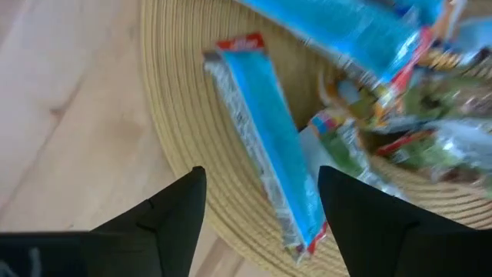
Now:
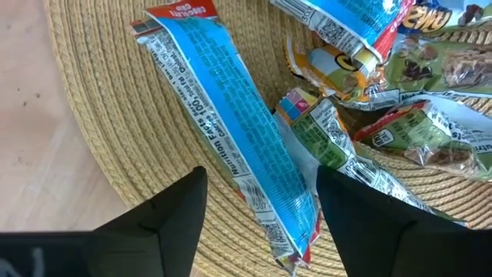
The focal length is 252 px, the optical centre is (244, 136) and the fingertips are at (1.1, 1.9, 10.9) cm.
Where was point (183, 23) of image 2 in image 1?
[239, 54]
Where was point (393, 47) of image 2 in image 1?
[411, 82]
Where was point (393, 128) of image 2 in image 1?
[408, 148]
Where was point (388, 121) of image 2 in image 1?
[403, 142]
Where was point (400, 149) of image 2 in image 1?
[414, 167]
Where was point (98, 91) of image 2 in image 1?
[173, 107]
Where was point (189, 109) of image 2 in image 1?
[235, 122]
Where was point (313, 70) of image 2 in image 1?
[339, 99]
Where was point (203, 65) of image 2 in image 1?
[249, 87]
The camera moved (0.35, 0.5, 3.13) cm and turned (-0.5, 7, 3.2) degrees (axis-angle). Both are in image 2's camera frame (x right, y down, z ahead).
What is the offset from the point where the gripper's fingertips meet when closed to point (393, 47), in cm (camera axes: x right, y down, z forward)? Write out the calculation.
In image 1: (411, 82)
Lens distortion: small
With the camera's turn undone = (411, 82) rotated by (0.5, -7, -3.2) degrees = (367, 76)
Disparity in y = 76 - 47 = 29 px
Pixels from centre = 76 - 136 = -60 px
Depth = (focal length * move down - pixels from centre * move ahead) / disparity = (252 * 0.5 - (-60) * 3.13) / 29 = (126 - (-187.8)) / 29 = 313.8 / 29 = 10.8 cm
Right of the camera = (x - centre x) * depth / focal length = (393 - 244) * 10.8 / 252 = 6.4 cm
Down from the camera = (y - centre y) * depth / focal length = (47 - 136) * 10.8 / 252 = -3.8 cm
From the fingertips = (right, down, depth) - fingertips = (6.4, -3.8, 10.8) - (1.1, 1.9, 10.9) = (5.3, -5.7, -0.1) cm
Between the fingers? no
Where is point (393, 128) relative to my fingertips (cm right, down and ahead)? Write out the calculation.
In image 1: (408, 148)
Lens distortion: small
With the camera's turn undone = (408, 148) rotated by (0.5, -7, -3.2) degrees = (368, 137)
Disparity in x = 368 - 393 = -25 px
Pixels from centre = 368 - 244 = 124 px
Depth = (focal length * move right - pixels from centre * move ahead) / disparity = (252 * 0.35 - 124 * 3.13) / (-25) = (88.2 - 388.12) / (-25) = -299.92 / (-25) = 12.0 cm
Right of the camera = (x - centre x) * depth / focal length = (393 - 244) * 12.0 / 252 = 7.1 cm
Down from the camera = (y - centre y) * depth / focal length = (128 - 136) * 12.0 / 252 = -0.4 cm
From the fingertips = (right, down, depth) - fingertips = (7.1, -0.4, 12.0) - (1.1, 1.9, 10.9) = (6.0, -2.3, 1.1) cm
Between the fingers? no
